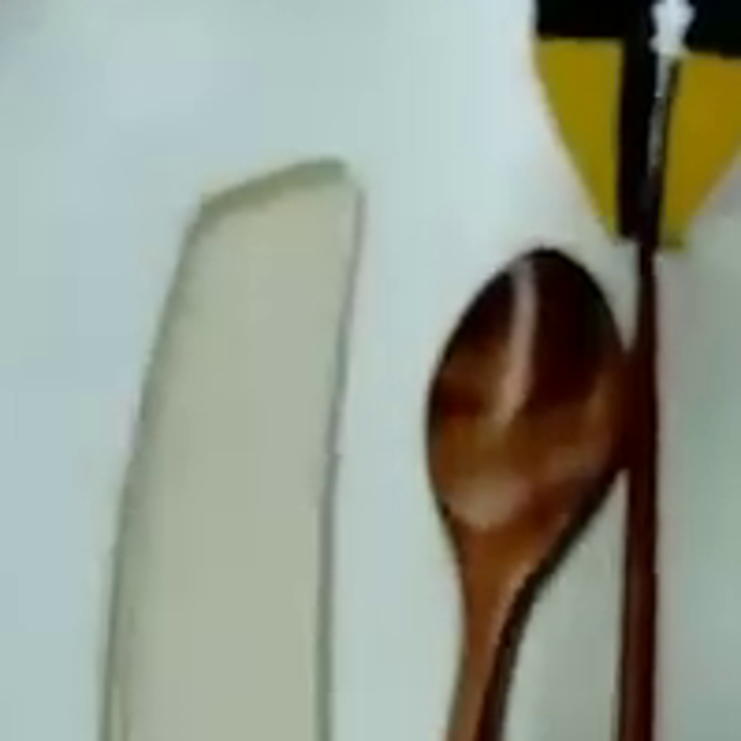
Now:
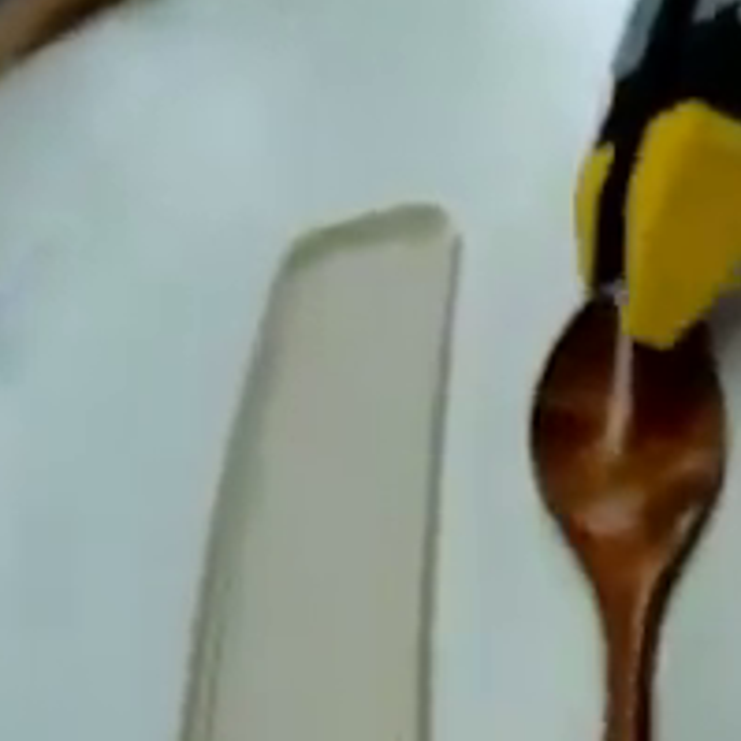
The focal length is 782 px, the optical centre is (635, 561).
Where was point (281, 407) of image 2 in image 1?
[183, 387]
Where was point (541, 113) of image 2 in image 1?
[454, 56]
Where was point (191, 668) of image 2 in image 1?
[106, 665]
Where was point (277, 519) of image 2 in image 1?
[181, 507]
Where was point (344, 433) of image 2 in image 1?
[244, 414]
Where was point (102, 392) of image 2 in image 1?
[15, 372]
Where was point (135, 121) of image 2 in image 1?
[55, 73]
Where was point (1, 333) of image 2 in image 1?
out of view
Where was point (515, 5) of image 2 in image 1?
out of view
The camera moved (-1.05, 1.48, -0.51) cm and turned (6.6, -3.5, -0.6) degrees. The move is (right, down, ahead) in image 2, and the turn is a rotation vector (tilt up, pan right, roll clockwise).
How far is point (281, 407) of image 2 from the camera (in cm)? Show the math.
In image 1: (183, 387)
Lens distortion: too large to triangulate
Estimated depth ≈ 18.1 cm
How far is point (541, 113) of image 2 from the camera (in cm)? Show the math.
In image 1: (454, 56)
Lens distortion: too large to triangulate
Estimated depth ≈ 23.0 cm
